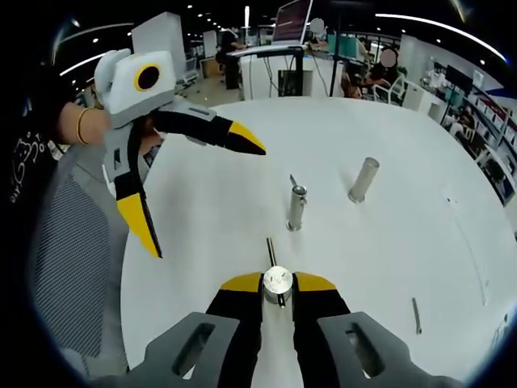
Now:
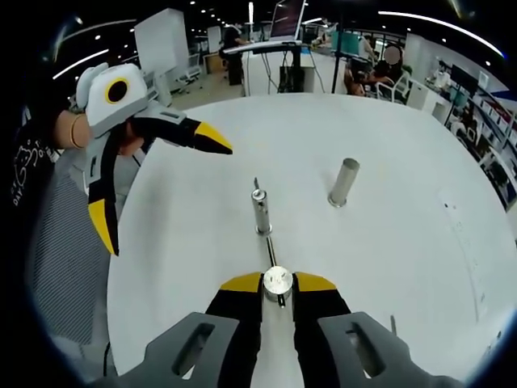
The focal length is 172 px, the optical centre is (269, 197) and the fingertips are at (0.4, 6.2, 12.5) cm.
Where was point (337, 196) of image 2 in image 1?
[357, 193]
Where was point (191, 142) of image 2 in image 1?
[221, 141]
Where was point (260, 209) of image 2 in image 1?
[302, 204]
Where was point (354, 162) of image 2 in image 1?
[373, 160]
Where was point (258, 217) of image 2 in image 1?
[294, 212]
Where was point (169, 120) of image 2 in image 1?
[198, 116]
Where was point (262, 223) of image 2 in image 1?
[295, 218]
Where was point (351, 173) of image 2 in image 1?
[373, 171]
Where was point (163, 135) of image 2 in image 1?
[190, 132]
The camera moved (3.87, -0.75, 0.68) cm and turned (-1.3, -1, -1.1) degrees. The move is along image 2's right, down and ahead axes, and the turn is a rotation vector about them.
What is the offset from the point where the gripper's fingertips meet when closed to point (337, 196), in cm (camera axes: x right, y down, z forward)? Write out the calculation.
In image 1: (357, 193)
Lens distortion: too large to triangulate
Depth by eye ≈ 20.1 cm
Right of the camera ≈ 8.4 cm
Down from the camera ≈ 0.0 cm
Offset = (right, down, depth) - fingertips = (8.4, 0.0, 20.1) - (0.4, 6.2, 12.5) = (8.0, -6.2, 7.6) cm
Between the fingers? no
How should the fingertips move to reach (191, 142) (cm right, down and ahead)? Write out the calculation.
In image 1: (221, 141)
Lens distortion: too large to triangulate
Depth by eye ≈ 16.6 cm
Right of the camera ≈ -8.5 cm
Down from the camera ≈ -5.9 cm
Offset = (right, down, depth) - fingertips = (-8.5, -5.9, 16.6) - (0.4, 6.2, 12.5) = (-8.9, -12.1, 4.1) cm
Between the fingers? no
